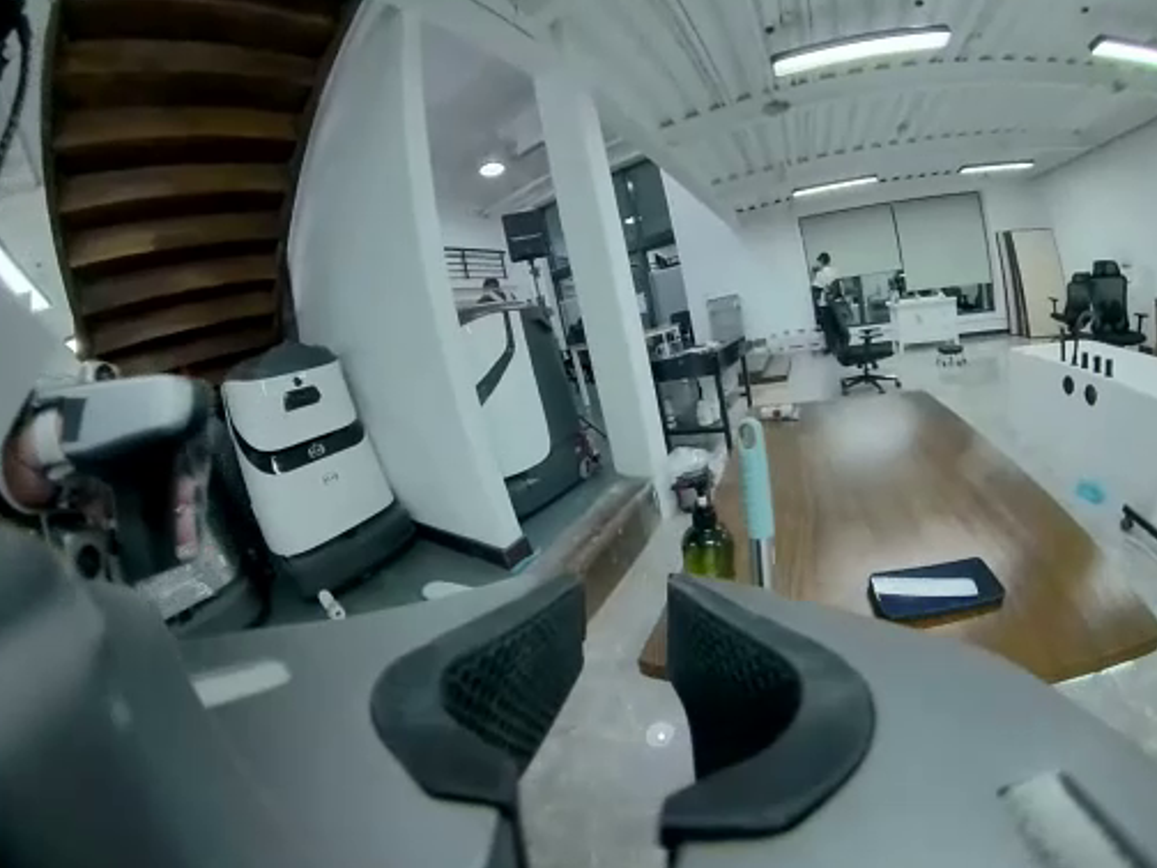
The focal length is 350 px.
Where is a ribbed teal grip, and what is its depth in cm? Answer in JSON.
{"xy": [748, 436], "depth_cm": 27.2}
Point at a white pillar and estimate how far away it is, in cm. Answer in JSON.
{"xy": [569, 116], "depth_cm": 147.8}
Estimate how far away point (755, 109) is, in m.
2.30
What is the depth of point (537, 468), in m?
1.65
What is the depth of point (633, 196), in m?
7.15
